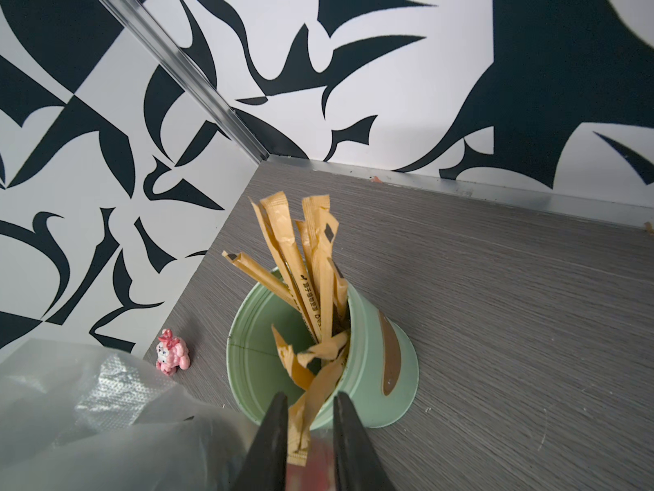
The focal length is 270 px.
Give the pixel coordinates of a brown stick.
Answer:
(301, 414)

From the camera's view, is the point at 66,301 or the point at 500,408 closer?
the point at 500,408

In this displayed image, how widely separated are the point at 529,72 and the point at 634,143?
97mm

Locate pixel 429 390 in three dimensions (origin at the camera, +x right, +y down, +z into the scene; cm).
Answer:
(9.9, 13.1, 26.9)

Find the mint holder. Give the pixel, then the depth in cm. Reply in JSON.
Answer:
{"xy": [366, 340], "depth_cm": 17.5}

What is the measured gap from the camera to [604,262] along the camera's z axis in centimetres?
25.1

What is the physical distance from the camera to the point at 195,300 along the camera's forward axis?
1.666 feet

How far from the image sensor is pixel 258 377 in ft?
0.696

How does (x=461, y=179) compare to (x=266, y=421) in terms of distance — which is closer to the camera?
(x=266, y=421)

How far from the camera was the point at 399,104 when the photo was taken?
1.053 ft

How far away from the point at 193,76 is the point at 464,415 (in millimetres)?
615

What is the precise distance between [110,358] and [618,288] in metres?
0.369

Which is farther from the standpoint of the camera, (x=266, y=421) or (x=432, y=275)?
(x=432, y=275)

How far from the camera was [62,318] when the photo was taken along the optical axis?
46.3cm

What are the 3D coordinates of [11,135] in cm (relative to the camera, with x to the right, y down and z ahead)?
(-44.4, -14.5, 36.6)

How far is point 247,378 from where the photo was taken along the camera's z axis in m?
0.203

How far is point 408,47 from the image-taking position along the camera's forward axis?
0.260m

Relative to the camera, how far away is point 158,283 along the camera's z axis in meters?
0.564

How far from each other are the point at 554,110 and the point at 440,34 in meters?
0.111
